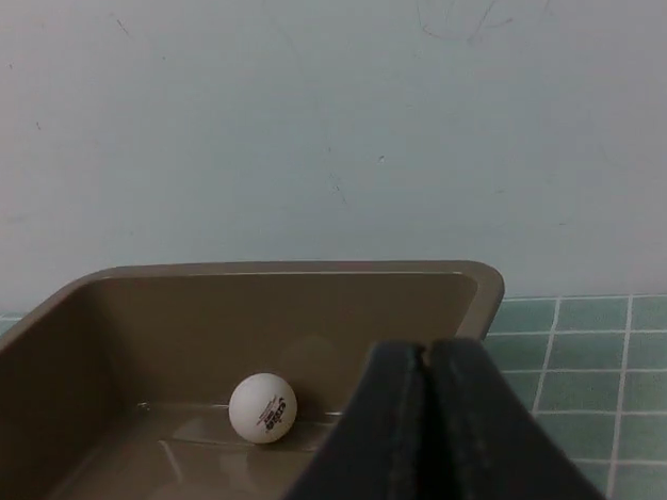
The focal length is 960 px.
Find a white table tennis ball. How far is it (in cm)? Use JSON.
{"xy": [263, 408], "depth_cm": 56.8}
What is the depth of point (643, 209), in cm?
62.9
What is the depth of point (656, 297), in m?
0.640
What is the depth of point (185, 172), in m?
0.720
